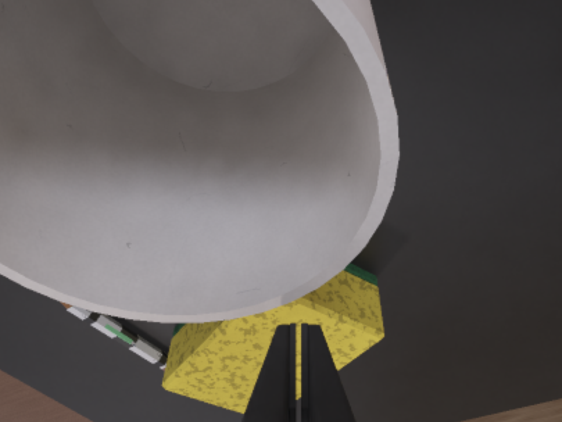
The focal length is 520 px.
How far does the arm still need to advance before the fingertips are even with the pencil?
1. 9.1 cm
2. 4.3 cm
=> 1
Between the spot at pixel <308, 175> and the mug, which lies closer to the gripper fingers?
1. the mug
2. the spot at pixel <308, 175>
=> 2
How far ahead of your fingertips is the sponge at <242, 344>, counting only the way the gripper faces?
1. 6.2 cm
2. 10.8 cm
=> 1
Left or right: which way must the jaws travel to line up with the sponge at <242, 344>?
1. left
2. right
=> 1
In the approach direction, what's the distance between the fingertips and the spot at pixel <548, 195>?
1. 16.7 cm
2. 10.0 cm
=> 2
Relative to the gripper, is the pencil on the left?
1. No
2. Yes
=> 2
